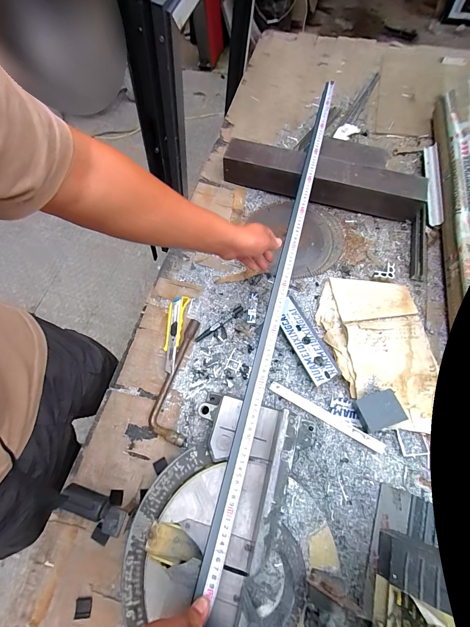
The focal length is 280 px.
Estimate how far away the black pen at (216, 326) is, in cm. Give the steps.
Edges: (195, 340), (243, 308)
Real size parallel to the image plane: about 13.3 cm
Apparent size = sqrt((243 - 195)^2 + (340 - 308)^2) = 58 px
Distance = focal length * real size / apparent size = 280 * 13.3 / 58 = 64.2 cm
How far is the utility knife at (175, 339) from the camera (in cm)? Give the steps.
Edges: (184, 296), (165, 372)
Real size parallel to the image plane: about 17.9 cm
Apparent size = sqrt((184 - 165)^2 + (372 - 296)^2) = 78 px
Distance = focal length * real size / apparent size = 280 * 17.9 / 78 = 64.3 cm
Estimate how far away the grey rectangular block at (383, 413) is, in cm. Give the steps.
Edges: (359, 420), (399, 402)
Real size parallel to the image plane: about 8.3 cm
Apparent size = sqrt((399 - 359)^2 + (420 - 402)^2) = 44 px
Distance = focal length * real size / apparent size = 280 * 8.3 / 44 = 52.8 cm
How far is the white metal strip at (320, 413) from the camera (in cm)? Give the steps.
Edges: (270, 384), (384, 450)
Real size parallel to the image plane: about 26.6 cm
Apparent size = sqrt((384 - 270)^2 + (450 - 384)^2) = 132 px
Distance = focal length * real size / apparent size = 280 * 26.6 / 132 = 56.4 cm
